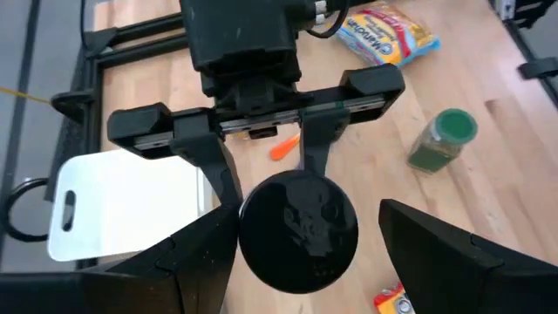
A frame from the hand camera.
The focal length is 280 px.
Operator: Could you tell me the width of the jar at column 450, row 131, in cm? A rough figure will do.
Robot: I'd say 5 cm.
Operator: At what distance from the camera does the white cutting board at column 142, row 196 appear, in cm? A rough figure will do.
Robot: About 38 cm from the camera.
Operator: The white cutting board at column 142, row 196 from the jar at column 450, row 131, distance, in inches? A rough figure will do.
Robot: It comes to 15 in.
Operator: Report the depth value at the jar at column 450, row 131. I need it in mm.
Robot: It's about 315 mm away.
